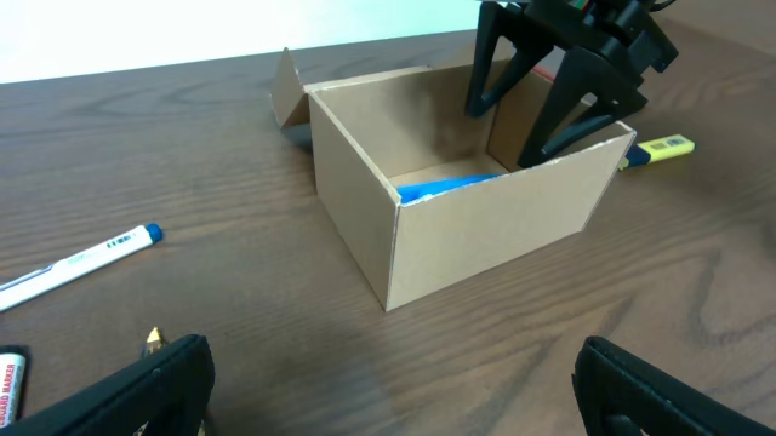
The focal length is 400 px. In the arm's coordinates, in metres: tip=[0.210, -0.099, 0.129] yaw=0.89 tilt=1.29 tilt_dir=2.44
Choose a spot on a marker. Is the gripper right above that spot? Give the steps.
Marker: at (74, 267)
Where the gripper would land: below the image
Offset right in the image ≈ -0.206 m
Offset up in the image ≈ 0.125 m
Image right, in the arm's axes = (cos(yaw), sin(yaw)) = (cos(0.89), sin(0.89)) = (0.629, 0.777)
Image up, in the arm's axes = (-sin(yaw), cos(yaw)) = (-0.777, 0.629)
Move = offset right × image right + offset up × image up = -0.206 × (0.629, 0.777) + 0.125 × (-0.777, 0.629) = (-0.227, -0.081) m
Goal = tip + move = (0.210, -0.099) + (-0.227, -0.081) = (-0.017, -0.180) m
Length of the move = √((-0.227)² + (-0.081)²) = 0.241 m
Lined up (within 0.02 m)? 0.241 ≥ 0.02, so no
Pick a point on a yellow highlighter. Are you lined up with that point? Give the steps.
Yellow highlighter: at (656, 150)
Where the gripper would land: below the image
Offset right in the image ≈ 0.292 m
Offset up in the image ≈ 0.308 m
Image right, in the arm's axes = (cos(yaw), sin(yaw)) = (cos(0.89), sin(0.89)) = (0.629, 0.777)
Image up, in the arm's axes = (-sin(yaw), cos(yaw)) = (-0.777, 0.629)
Move = offset right × image right + offset up × image up = 0.292 × (0.629, 0.777) + 0.308 × (-0.777, 0.629) = (-0.056, 0.421) m
Goal = tip + move = (0.210, -0.099) + (-0.056, 0.421) = (0.154, 0.322) m
Length of the move = √((-0.056)² + 0.421²) = 0.425 m
Lined up (within 0.02 m)? 0.425 ≥ 0.02, so no
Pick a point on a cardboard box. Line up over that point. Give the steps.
Cardboard box: at (397, 138)
Where the gripper would land: below the image
Offset right in the image ≈ 0.013 m
Offset up in the image ≈ 0.264 m
Image right, in the arm's axes = (cos(yaw), sin(yaw)) = (cos(0.89), sin(0.89)) = (0.629, 0.777)
Image up, in the arm's axes = (-sin(yaw), cos(yaw)) = (-0.777, 0.629)
Move = offset right × image right + offset up × image up = 0.013 × (0.629, 0.777) + 0.264 × (-0.777, 0.629) = (-0.197, 0.176) m
Goal = tip + move = (0.210, -0.099) + (-0.197, 0.176) = (0.013, 0.077) m
Length of the move = √((-0.197)² + 0.176²) = 0.264 m
Lined up already (within 0.02 m)? 0.264 ≥ 0.02, so no
